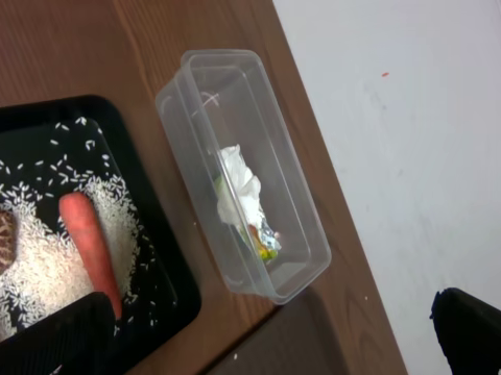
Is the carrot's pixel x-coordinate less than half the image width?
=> yes
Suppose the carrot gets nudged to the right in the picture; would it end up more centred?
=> yes
